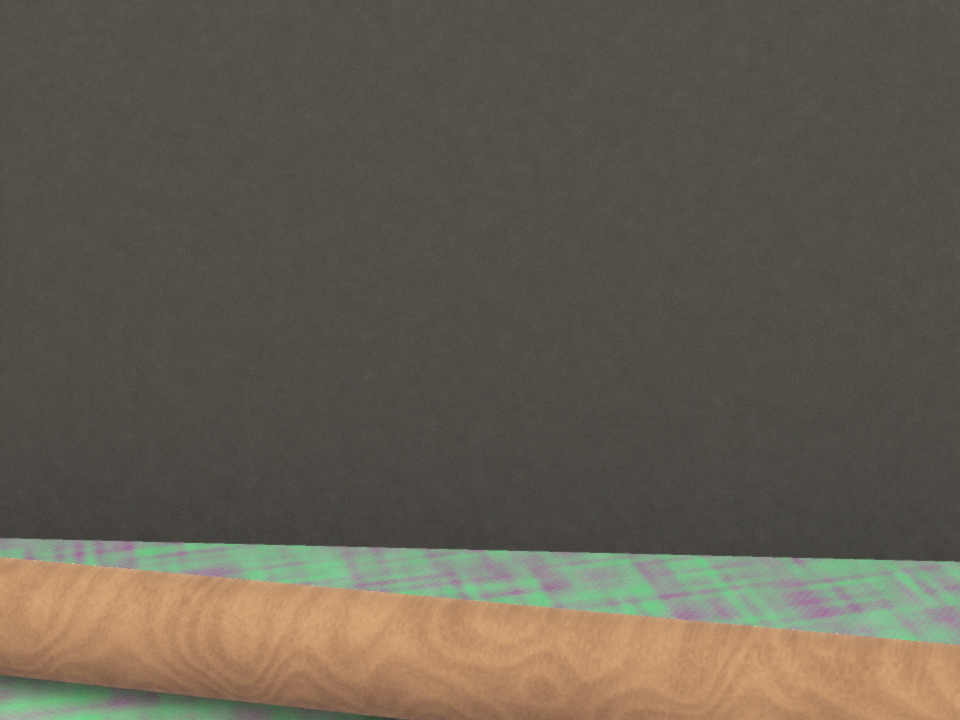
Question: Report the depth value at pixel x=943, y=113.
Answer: About 42.7 centimetres from the camera.

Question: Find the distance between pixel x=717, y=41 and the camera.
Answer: About 42.8 centimetres.

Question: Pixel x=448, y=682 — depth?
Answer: I'd say 37.5 centimetres.

